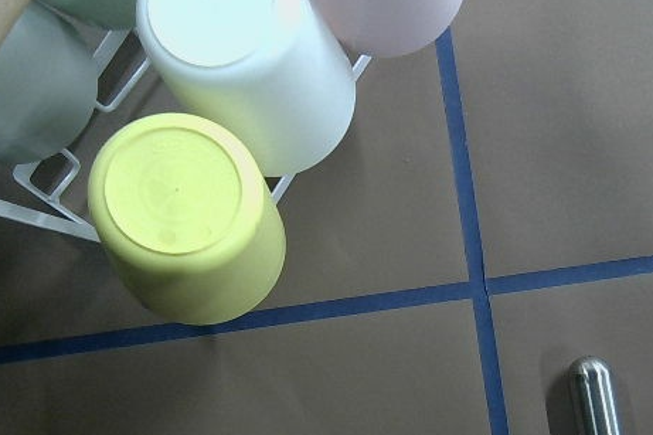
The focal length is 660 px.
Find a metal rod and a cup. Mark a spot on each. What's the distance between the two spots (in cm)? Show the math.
Metal rod: at (591, 379), depth: about 35.5 cm
Cup: at (182, 206), depth: about 22.0 cm
Gap across the image: about 18.7 cm
Depth gap = 35.5 - 22.0 = 13.5 cm
Distance = sqrt(gap across the image^2 + depth gap^2) = sqrt(18.7^2 + 13.5^2) = 23.1 cm
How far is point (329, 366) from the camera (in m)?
0.37
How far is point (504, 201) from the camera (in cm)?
37.6
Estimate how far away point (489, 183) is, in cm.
37.7
